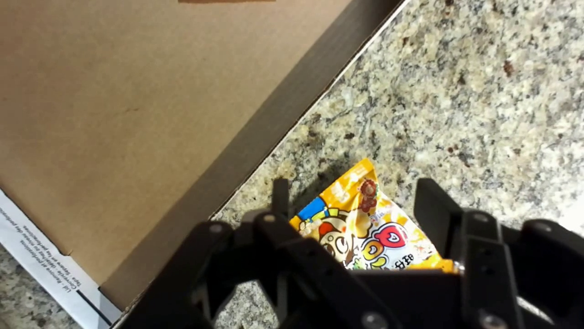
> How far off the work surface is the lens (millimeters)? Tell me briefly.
The camera is 288 mm above the work surface.
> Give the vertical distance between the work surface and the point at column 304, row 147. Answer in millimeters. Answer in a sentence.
The point at column 304, row 147 is 0 mm above the work surface.
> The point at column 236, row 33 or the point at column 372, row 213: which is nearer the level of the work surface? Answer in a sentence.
The one that's lower is the point at column 236, row 33.
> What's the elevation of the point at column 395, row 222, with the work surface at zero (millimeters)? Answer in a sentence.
The point at column 395, row 222 is 18 mm above the work surface.
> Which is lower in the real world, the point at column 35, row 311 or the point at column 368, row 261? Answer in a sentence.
Of the point at column 35, row 311 and the point at column 368, row 261, the point at column 368, row 261 is lower.
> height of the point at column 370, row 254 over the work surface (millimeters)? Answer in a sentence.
Measured up from the work surface, the point at column 370, row 254 is at 15 mm.
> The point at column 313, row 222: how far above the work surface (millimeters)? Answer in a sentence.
The point at column 313, row 222 is 20 mm above the work surface.
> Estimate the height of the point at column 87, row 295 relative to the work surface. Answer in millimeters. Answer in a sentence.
The point at column 87, row 295 is 15 mm above the work surface.
